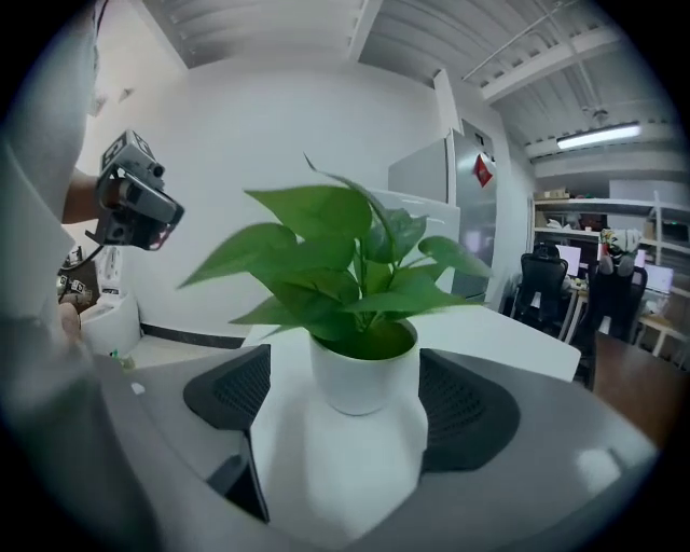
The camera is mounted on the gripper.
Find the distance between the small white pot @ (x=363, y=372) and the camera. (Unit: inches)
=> 3.9 inches.
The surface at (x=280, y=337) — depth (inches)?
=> 9.2 inches.
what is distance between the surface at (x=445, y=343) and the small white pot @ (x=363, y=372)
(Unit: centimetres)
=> 20.8 centimetres.
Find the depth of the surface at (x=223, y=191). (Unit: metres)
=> 0.937 metres.
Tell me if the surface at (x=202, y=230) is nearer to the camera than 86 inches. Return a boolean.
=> True
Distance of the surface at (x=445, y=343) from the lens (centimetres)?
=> 22.9 centimetres.
